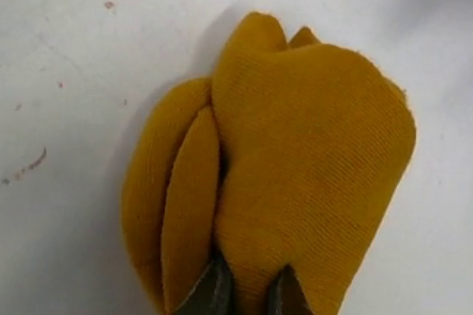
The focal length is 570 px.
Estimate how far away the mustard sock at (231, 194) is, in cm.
14.6
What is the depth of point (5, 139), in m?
0.142
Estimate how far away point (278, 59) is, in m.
0.144
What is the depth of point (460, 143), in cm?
23.9
